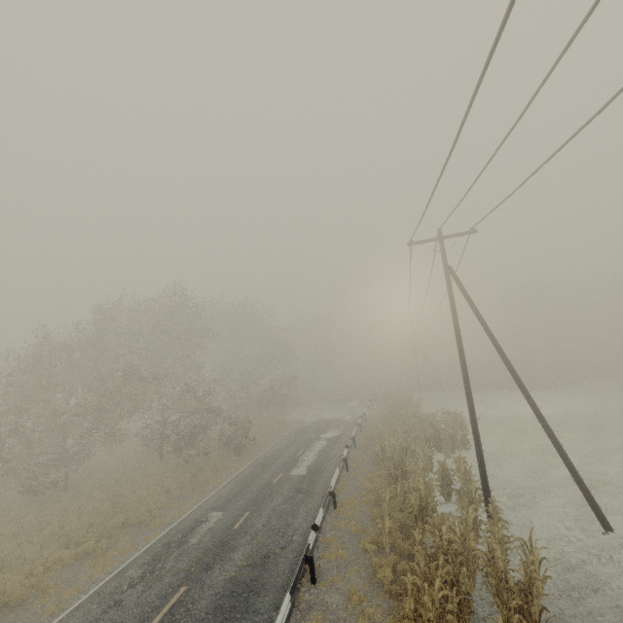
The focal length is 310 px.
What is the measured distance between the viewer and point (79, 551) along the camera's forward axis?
45.0ft

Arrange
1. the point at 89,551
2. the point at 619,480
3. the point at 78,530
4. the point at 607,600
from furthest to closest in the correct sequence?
the point at 78,530
the point at 619,480
the point at 89,551
the point at 607,600

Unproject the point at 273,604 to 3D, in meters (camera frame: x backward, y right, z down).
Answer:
(-9.27, -1.14, 8.73)

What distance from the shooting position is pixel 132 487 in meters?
21.8

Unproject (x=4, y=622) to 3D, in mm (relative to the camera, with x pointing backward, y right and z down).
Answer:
(-10250, -10106, 10234)

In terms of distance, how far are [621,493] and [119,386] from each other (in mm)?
28331

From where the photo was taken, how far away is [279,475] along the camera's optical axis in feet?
65.2

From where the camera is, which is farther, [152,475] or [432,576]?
[152,475]

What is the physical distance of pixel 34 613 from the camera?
34.4 ft

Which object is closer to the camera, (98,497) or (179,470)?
(98,497)

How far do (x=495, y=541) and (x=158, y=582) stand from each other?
11716 mm

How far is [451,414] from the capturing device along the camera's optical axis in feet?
91.1

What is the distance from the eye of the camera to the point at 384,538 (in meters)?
11.3

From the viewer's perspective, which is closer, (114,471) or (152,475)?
(152,475)

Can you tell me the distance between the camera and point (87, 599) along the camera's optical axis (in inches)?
418

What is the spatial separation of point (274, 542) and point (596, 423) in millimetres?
26689

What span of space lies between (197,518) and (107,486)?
12.3 metres

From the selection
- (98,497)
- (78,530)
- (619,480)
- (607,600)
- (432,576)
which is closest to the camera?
(432,576)

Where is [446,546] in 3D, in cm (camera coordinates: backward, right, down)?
(-952, 412, 719)

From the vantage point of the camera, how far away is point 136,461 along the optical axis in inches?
1121
